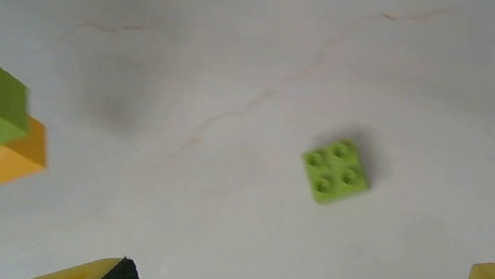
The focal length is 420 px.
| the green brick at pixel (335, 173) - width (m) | 0.032 |
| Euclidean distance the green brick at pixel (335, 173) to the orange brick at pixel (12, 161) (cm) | 18.5 |
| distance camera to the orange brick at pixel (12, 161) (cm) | 23.6 |
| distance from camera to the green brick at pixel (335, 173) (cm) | 24.6 |
